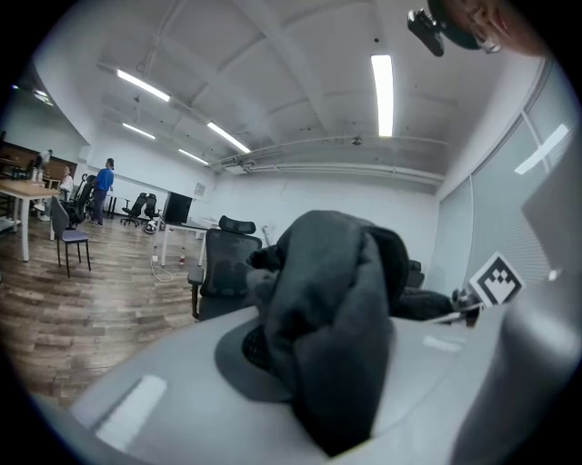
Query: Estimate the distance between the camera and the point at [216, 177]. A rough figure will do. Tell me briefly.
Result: Maybe 587 centimetres.
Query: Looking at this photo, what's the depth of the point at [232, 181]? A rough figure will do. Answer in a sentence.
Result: Its depth is about 535 centimetres.
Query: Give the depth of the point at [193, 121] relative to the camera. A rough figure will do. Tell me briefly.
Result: Depth: 280 centimetres.
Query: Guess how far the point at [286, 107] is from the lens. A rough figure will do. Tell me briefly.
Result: Close to 248 centimetres.
